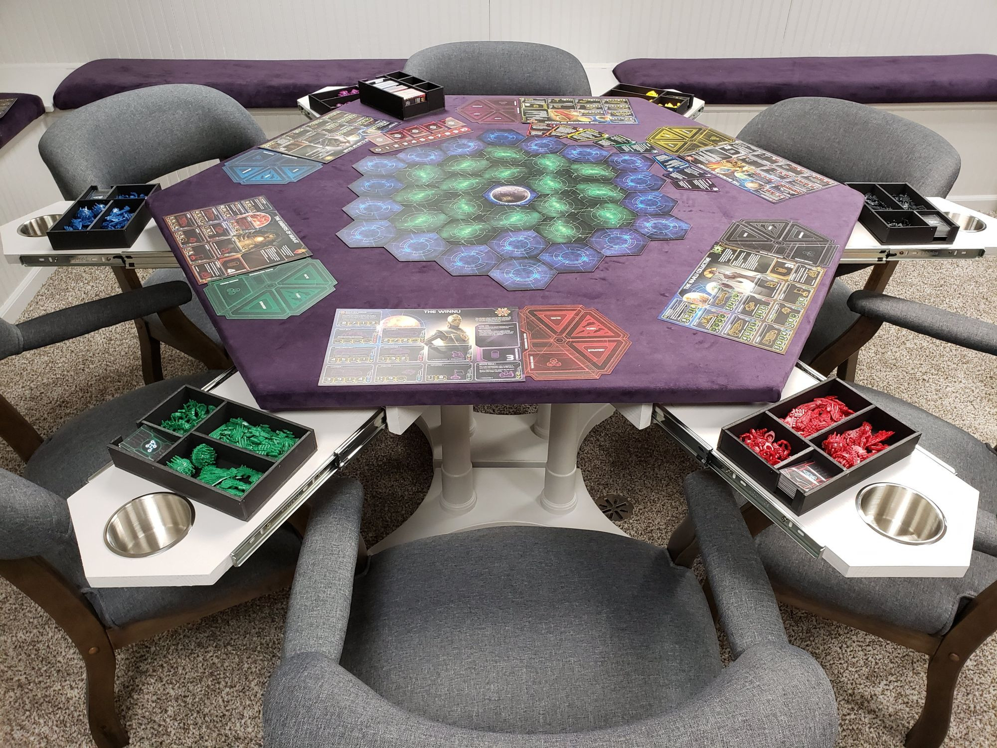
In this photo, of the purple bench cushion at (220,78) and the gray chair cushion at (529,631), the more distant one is the purple bench cushion.
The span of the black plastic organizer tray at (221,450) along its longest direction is 223 mm.
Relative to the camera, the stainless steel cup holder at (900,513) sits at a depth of 1064 mm.
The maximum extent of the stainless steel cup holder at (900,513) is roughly 110 mm.
